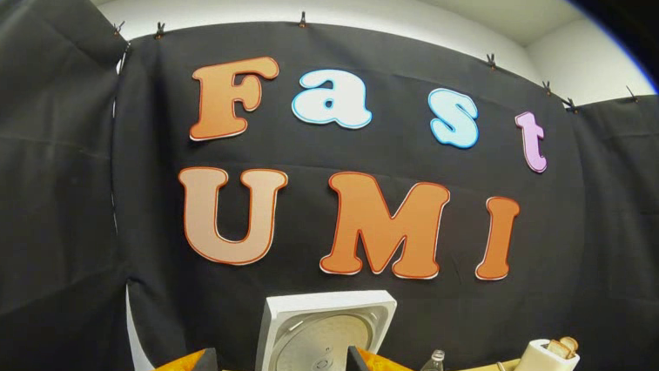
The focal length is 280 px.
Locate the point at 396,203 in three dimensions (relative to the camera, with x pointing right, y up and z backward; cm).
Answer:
(18.9, -5.1, -76.6)

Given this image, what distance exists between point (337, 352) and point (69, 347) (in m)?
0.644

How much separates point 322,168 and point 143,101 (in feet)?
2.130

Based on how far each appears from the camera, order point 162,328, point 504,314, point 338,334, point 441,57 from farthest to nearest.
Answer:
point 441,57 > point 504,314 > point 162,328 > point 338,334

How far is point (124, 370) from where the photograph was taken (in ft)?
1.703

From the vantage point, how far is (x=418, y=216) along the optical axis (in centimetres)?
76.5

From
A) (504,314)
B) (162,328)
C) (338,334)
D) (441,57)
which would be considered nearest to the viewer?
(338,334)

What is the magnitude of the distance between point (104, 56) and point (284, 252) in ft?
3.172

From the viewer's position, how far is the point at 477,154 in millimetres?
824

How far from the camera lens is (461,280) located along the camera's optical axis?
759mm

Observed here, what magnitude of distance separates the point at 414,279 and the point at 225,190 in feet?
2.022

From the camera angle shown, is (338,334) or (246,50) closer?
(338,334)

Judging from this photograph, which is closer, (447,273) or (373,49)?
(447,273)

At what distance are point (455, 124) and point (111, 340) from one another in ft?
4.354

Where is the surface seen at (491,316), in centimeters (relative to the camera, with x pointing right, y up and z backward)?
(59.5, -46.2, -75.1)

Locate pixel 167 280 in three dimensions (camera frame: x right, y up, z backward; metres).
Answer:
(-0.508, -0.330, -0.719)

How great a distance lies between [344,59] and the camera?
828 mm

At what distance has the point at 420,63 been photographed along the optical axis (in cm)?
85.9

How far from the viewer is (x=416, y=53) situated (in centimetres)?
86.7

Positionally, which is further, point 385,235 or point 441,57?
point 441,57

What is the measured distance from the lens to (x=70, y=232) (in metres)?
0.457

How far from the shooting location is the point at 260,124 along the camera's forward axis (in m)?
0.769

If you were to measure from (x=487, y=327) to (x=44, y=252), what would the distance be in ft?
4.344
